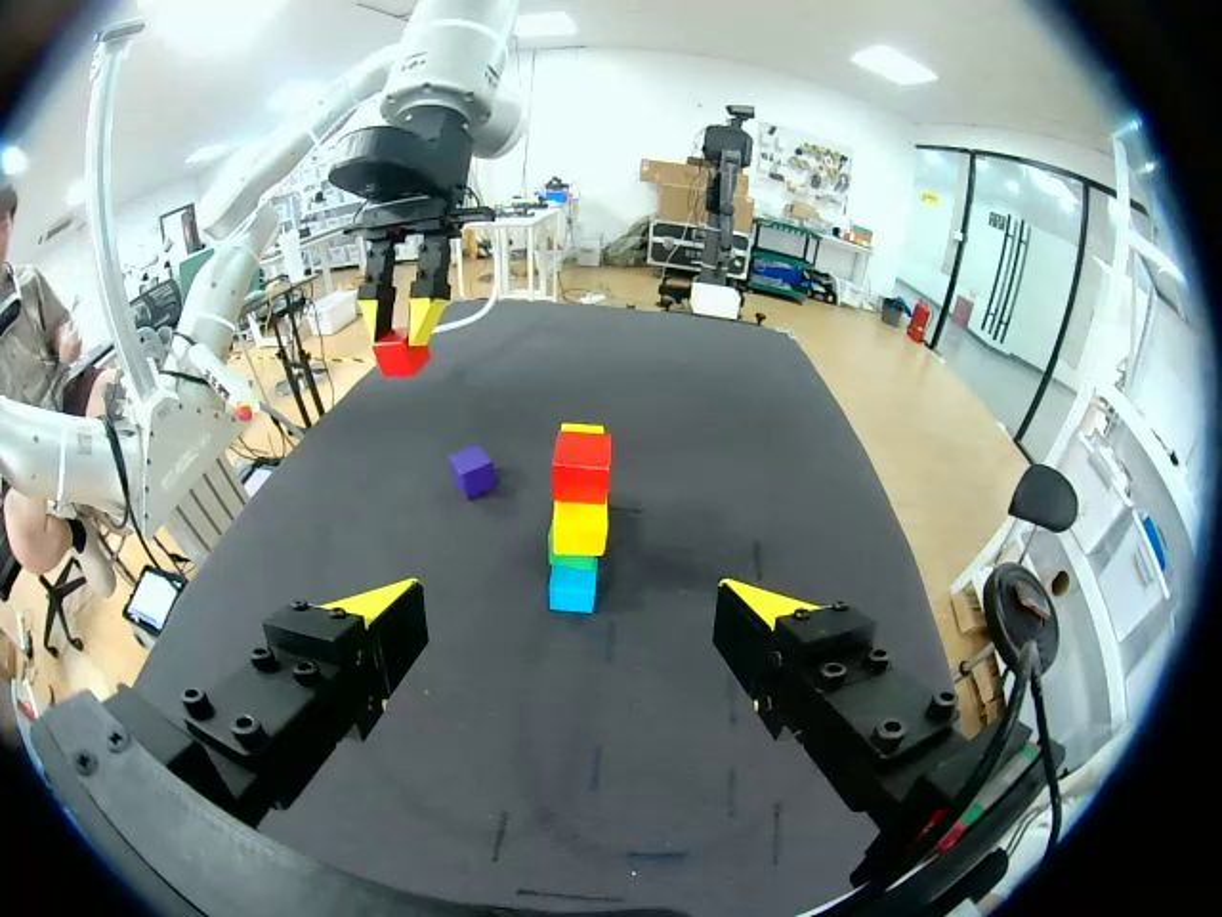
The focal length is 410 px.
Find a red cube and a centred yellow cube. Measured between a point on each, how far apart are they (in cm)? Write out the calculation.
Red cube: at (583, 453), depth ≈ 22.0 cm
Centred yellow cube: at (579, 524), depth ≈ 22.6 cm
Difference in the image plane ≈ 4.0 cm
Depth difference = 22.6 − 22.0 = 0.6 cm
Distance = √(difference in the image plane² + depth difference²) = √(4.0² + 0.6²) = 4.0 cm
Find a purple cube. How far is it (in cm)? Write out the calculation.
Pixel: (472, 469)
Edges: (465, 449), (482, 493)
Span in the image = √((482 − 465)² + (493 − 449)²) = 47 px
Actual span ≈ 4.2 cm
Depth = focal length × actual span / span in the image = 410 × 4.2 / 47 = 36.6 cm
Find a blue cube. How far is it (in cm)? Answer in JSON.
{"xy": [569, 591], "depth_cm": 25.6}
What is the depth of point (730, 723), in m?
0.198
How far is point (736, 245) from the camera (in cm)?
314.8
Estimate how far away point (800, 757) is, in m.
0.170
